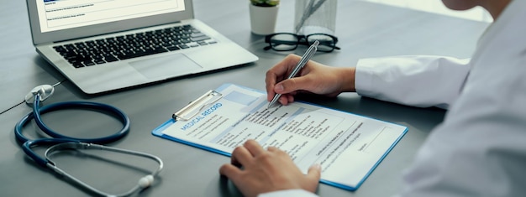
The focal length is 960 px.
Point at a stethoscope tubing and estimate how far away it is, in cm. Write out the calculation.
Location: (59, 136)
Endpoints: (14, 133), (128, 118)
Apparent size = √((128 − 14)² + (133 − 118)²) = 115 px
Real size ≈ 15.8 cm
Distance = focal length × real size ÷ apparent size = 960 × 15.8 ÷ 115 = 131.9 cm
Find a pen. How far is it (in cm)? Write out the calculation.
Location: (298, 67)
Endpoints: (267, 108), (318, 41)
Apparent size = √((318 − 267)² + (108 − 41)²) = 84 px
Real size ≈ 12.6 cm
Distance = focal length × real size ÷ apparent size = 960 × 12.6 ÷ 84 = 144.0 cm
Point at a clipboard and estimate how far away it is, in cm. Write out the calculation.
Location: (291, 116)
Endpoints: (175, 114), (389, 149)
Apparent size = √((389 − 175)² + (149 − 114)²) = 217 px
Real size ≈ 30.0 cm
Distance = focal length × real size ÷ apparent size = 960 × 30.0 ÷ 217 = 132.7 cm
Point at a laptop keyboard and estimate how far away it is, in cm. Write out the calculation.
Location: (132, 46)
Endpoints: (56, 51), (213, 39)
Apparent size = √((213 − 56)² + (51 − 39)²) = 157 px
Real size ≈ 25.6 cm
Distance = focal length × real size ÷ apparent size = 960 × 25.6 ÷ 157 = 156.5 cm
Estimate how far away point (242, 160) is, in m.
1.220
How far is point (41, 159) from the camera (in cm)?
123.6
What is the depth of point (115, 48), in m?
1.549
